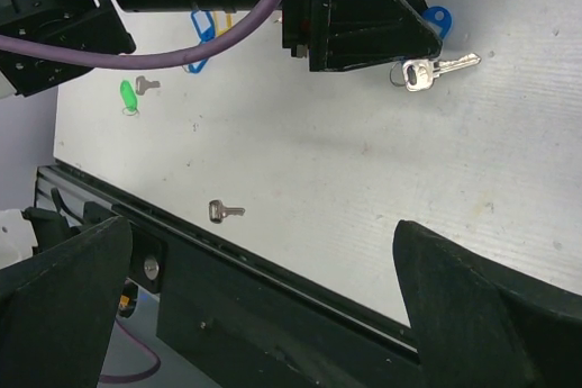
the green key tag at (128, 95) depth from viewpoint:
0.587 meters
